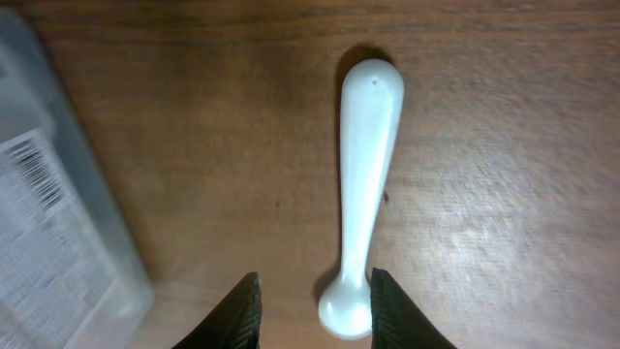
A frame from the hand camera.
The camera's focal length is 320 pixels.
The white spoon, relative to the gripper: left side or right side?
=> right
